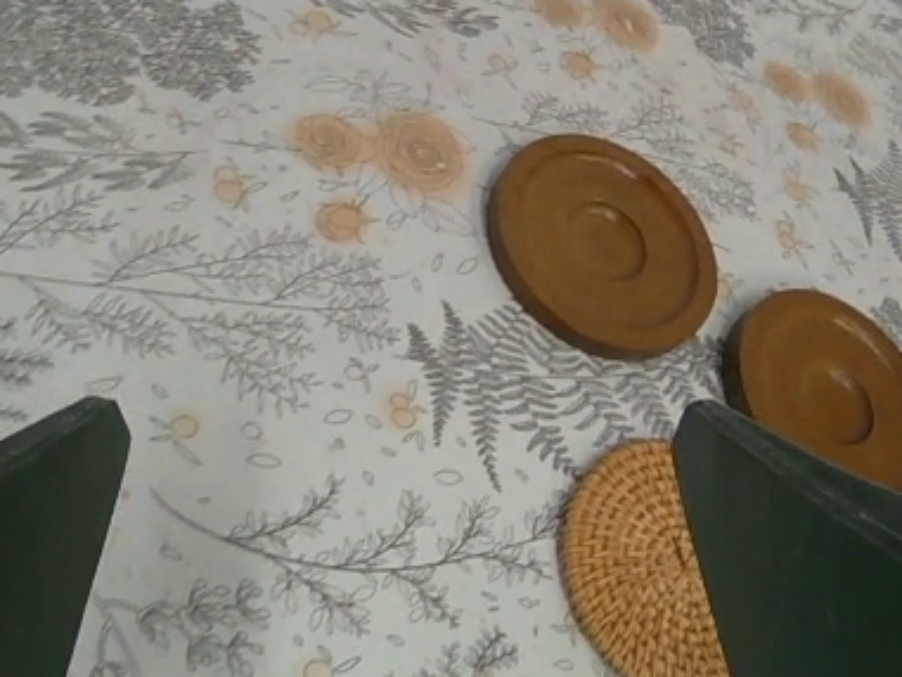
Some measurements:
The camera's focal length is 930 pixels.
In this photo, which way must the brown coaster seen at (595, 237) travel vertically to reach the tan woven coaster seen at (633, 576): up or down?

down

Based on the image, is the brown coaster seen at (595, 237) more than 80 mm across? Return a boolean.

true

